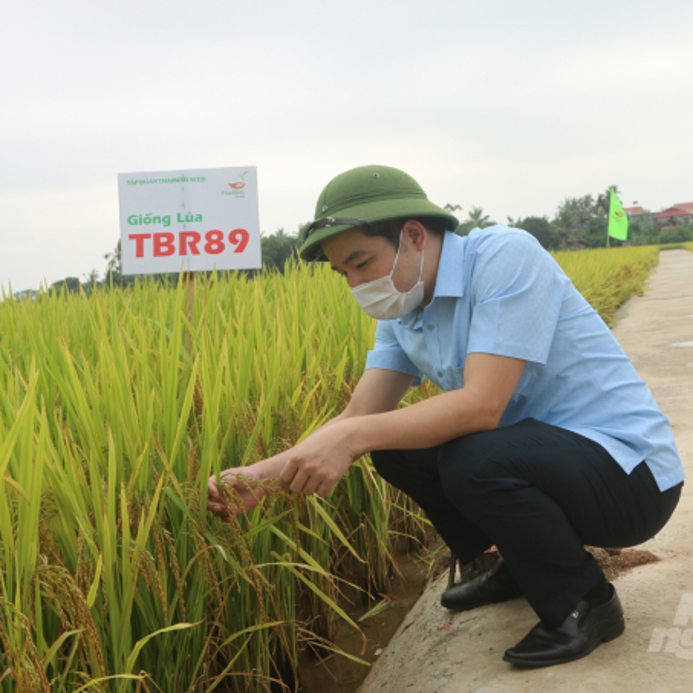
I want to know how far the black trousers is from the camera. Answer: around 1.82 meters
